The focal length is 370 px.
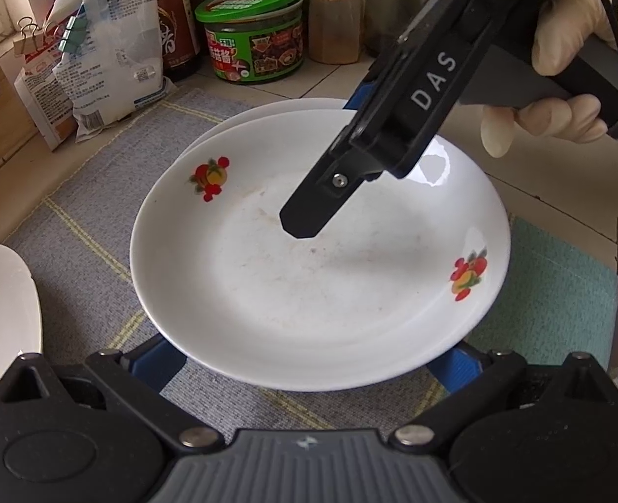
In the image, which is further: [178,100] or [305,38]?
[305,38]

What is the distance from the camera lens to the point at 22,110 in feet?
0.823

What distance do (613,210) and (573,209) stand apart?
0.167 ft

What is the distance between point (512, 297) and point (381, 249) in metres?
0.088

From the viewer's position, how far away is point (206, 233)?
0.181 m

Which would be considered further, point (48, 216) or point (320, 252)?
point (48, 216)

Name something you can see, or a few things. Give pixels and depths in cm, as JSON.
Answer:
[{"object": "top plate", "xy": [321, 275], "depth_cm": 16.8}, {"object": "grey mat", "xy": [80, 216], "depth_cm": 23.5}]

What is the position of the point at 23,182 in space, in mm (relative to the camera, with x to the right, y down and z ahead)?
(-273, -63, 266)

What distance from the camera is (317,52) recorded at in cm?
33.3

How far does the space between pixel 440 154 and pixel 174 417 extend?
0.168m

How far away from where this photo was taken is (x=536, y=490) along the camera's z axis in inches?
1.53

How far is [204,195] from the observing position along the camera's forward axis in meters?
0.188

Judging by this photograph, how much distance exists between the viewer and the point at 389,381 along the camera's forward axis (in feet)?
0.547

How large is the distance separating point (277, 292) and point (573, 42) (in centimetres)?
16.1

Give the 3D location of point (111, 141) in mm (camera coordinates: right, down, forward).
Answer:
(-177, -97, 281)

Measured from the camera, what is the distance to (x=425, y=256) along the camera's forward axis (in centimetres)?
16.4

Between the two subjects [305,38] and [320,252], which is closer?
[320,252]

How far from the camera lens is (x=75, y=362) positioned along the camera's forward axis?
0.173 metres
